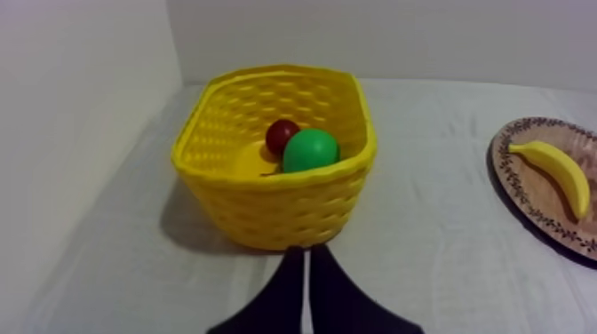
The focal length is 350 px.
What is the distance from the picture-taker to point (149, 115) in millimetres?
578

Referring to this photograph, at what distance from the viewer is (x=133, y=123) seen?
20.98 inches

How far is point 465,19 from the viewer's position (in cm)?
55.6

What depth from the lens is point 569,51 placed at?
0.536m

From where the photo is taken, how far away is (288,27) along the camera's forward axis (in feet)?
2.031

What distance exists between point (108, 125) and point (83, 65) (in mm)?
106

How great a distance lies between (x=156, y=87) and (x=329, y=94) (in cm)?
35.2

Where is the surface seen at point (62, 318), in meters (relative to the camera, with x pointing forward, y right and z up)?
(0.291, -0.264, -0.166)

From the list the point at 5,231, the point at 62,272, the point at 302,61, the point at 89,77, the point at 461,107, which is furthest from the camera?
the point at 302,61

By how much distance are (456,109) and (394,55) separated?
6.78 inches

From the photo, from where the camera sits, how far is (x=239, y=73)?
0.441 m

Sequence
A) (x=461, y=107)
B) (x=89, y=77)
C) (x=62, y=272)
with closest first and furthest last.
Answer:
1. (x=62, y=272)
2. (x=89, y=77)
3. (x=461, y=107)

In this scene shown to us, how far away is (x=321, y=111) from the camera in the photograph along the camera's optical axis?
1.477ft

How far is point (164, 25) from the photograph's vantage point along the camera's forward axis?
60.4 centimetres

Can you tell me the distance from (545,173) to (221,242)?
439 mm

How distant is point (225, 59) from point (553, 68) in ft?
2.332

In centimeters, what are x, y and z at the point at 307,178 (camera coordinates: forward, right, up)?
(27.1, 0.8, -0.6)

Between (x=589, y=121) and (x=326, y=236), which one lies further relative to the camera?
(x=589, y=121)

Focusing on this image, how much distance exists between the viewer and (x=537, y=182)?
0.378 meters

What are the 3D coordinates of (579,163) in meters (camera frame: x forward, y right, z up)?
(0.401, 0.436, 0.009)

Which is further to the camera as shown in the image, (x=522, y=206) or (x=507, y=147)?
(x=507, y=147)

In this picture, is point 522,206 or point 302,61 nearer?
point 522,206

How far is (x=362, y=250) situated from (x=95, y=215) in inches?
13.91
